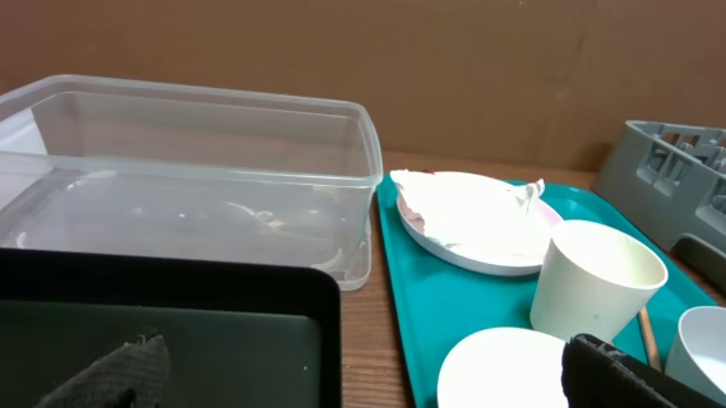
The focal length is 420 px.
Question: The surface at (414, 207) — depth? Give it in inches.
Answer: 15.7 in or so.

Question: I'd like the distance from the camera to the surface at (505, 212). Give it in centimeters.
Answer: I'd estimate 43.3 cm.

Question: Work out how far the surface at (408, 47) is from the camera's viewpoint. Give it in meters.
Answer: 0.552 m or so.

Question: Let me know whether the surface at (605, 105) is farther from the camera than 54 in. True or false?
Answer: false

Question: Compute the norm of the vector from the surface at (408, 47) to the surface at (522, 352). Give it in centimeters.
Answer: Approximately 42.0 cm.

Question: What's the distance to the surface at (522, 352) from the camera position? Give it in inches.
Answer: Estimated at 10.5 in.

